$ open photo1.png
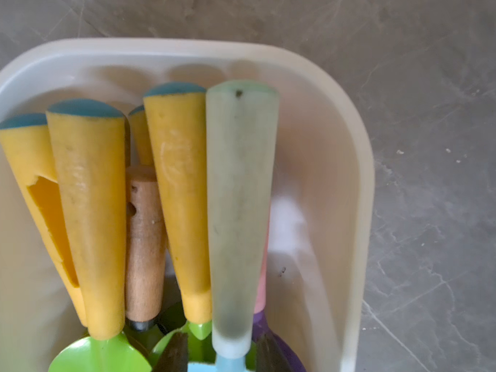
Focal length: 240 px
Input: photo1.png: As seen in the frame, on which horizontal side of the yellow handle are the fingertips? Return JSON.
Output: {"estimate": "right"}
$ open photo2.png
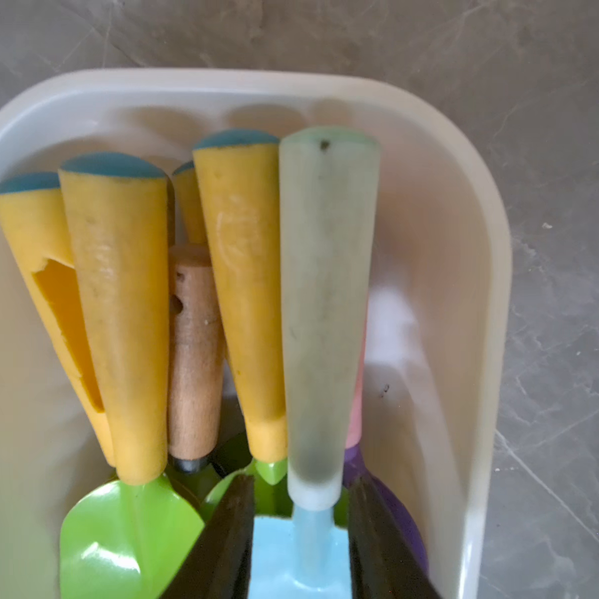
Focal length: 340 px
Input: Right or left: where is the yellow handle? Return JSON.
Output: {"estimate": "left"}
